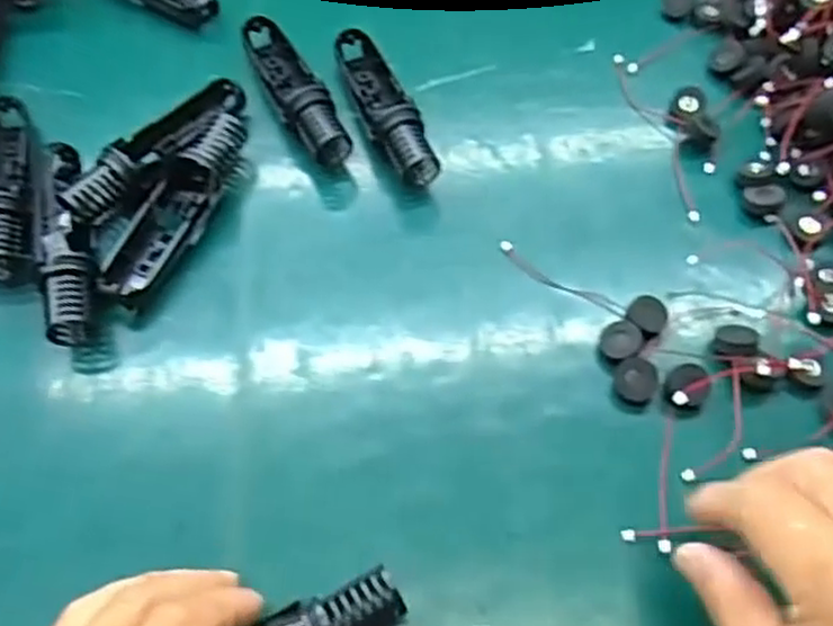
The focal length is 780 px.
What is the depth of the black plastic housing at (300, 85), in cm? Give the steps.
Endpoints: (250, 17), (343, 166)
Actual size ≈ 10.5 cm
Size in the image = √((343 - 250)² + (166 - 17)²) = 176 px
Distance from the camera = focal length · actual size / size in the image = 780 · 10.5 / 176 = 46.5 cm
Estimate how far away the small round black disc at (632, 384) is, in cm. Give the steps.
Endpoints: (635, 356), (635, 406)
Actual size ≈ 2.5 cm
Size in the image = 406 - 356 = 50 px
Distance from the camera = focal length · actual size / size in the image = 780 · 2.5 / 50 = 39.0 cm
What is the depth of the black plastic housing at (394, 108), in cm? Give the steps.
Endpoints: (346, 29), (425, 187)
Actual size ≈ 10.4 cm
Size in the image = √((425 - 346)² + (187 - 29)²) = 177 px
Distance from the camera = focal length · actual size / size in the image = 780 · 10.4 / 177 = 45.8 cm
